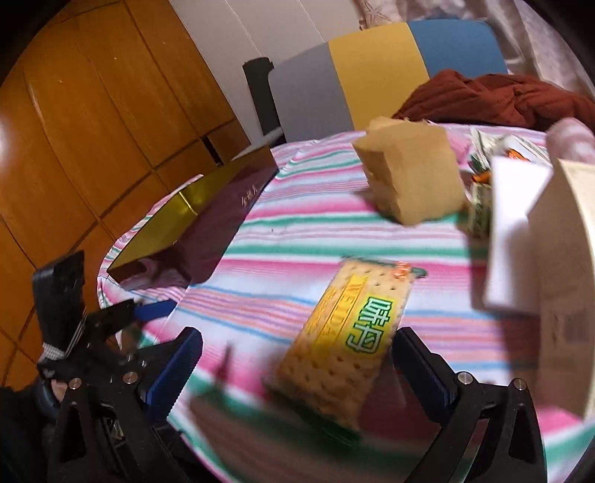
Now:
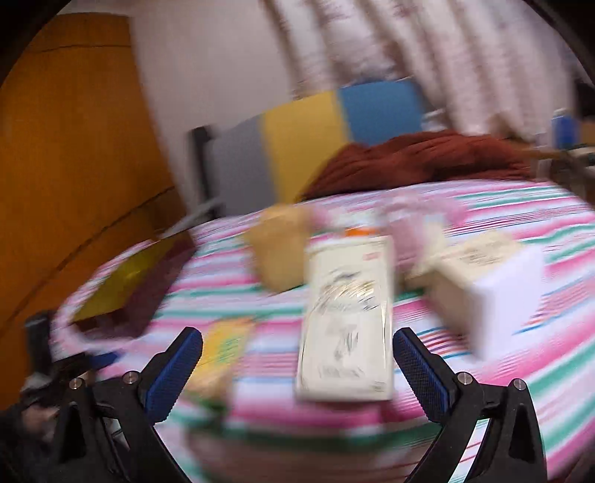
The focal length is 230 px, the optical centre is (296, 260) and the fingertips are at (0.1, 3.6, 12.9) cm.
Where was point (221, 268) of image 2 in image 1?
[317, 190]
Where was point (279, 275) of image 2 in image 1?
[415, 200]
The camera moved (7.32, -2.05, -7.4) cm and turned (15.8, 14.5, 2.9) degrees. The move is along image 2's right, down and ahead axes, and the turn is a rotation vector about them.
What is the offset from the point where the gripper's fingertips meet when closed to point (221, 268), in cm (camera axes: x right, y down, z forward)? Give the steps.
In image 1: (317, 190)
Lens distortion: too large to triangulate
Estimated depth ≈ 36.0 cm
Right of the camera ≈ -12.2 cm
Down from the camera ≈ 1.2 cm
From the fingertips = (right, down, depth) − fingertips = (-12.2, 1.2, 36.0) − (0.1, 3.6, 12.9) = (-12.3, -2.4, 23.1) cm
Between the fingers? no
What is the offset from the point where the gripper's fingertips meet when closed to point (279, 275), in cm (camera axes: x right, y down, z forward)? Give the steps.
In image 1: (415, 200)
Lens distortion: too large to triangulate
Estimated depth ≈ 26.2 cm
Right of the camera = (x − centre x) × depth ÷ focal length = (279 − 296) × 26.2 ÷ 230 = -1.9 cm
Down from the camera = (y − centre y) × depth ÷ focal length = (275 − 260) × 26.2 ÷ 230 = 1.7 cm
From the fingertips = (right, down, depth) − fingertips = (-1.9, 1.7, 26.2) − (0.1, 3.6, 12.9) = (-2.0, -1.9, 13.3) cm
Between the fingers? no
